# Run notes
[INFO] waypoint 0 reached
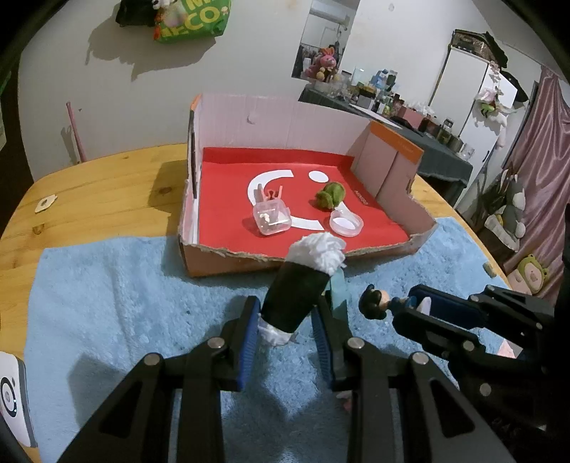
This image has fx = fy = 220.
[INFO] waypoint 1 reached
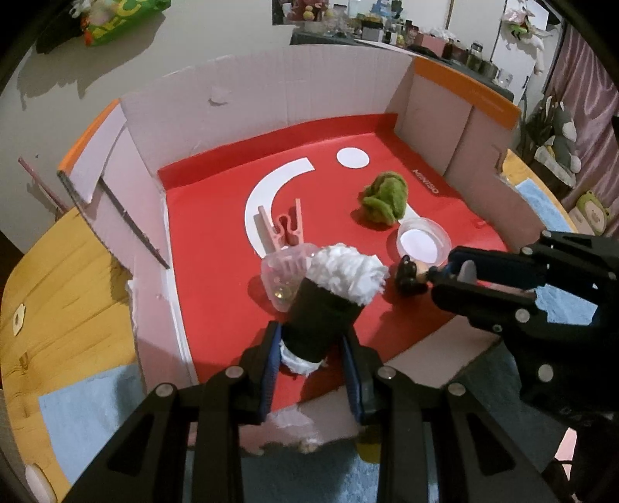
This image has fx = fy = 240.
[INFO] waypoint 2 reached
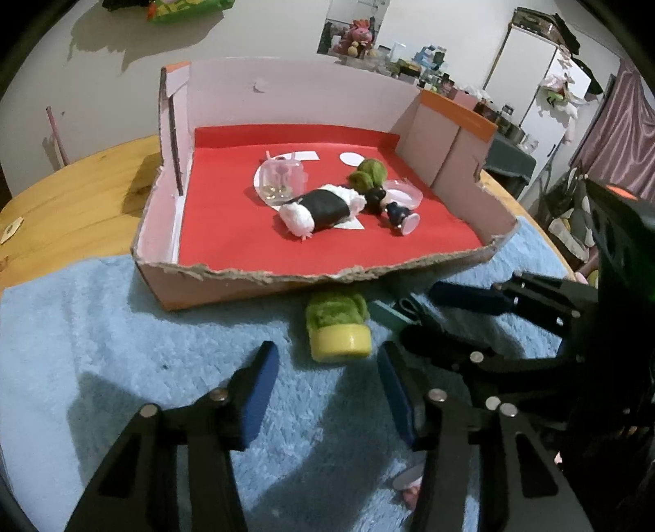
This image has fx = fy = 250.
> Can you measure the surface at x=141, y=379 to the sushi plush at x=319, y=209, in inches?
6.0
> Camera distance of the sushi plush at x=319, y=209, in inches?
6.5
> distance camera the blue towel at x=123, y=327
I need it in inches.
4.2
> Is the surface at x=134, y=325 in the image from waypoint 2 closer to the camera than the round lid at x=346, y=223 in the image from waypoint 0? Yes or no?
yes
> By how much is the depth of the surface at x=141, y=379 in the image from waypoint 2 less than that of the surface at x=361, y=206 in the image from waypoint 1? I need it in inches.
3.4
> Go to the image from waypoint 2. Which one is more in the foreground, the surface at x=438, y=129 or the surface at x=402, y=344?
surface at x=402, y=344
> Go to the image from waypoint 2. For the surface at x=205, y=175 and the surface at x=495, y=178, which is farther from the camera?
surface at x=495, y=178
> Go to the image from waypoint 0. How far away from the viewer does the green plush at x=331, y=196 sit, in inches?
10.4
